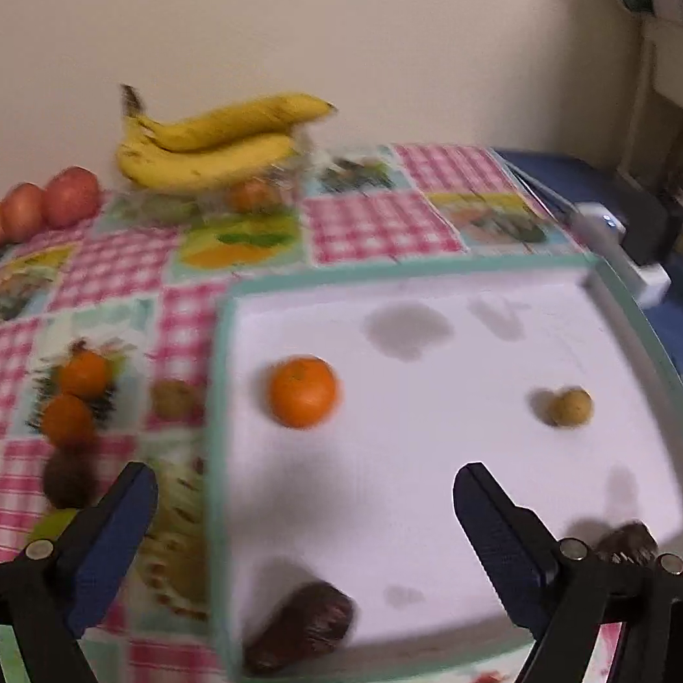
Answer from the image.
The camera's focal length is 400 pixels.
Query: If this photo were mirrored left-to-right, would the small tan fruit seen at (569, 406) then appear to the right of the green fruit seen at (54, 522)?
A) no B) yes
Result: A
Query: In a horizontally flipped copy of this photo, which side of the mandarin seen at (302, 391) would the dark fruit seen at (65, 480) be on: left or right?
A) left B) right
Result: B
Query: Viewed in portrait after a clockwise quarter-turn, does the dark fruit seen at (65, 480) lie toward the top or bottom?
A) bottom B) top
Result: B
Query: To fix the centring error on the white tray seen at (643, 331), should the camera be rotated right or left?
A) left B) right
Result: B
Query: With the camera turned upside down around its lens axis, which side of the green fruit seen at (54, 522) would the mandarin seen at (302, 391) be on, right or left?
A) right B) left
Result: B
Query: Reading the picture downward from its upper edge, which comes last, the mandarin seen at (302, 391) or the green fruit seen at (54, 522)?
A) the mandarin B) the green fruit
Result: B
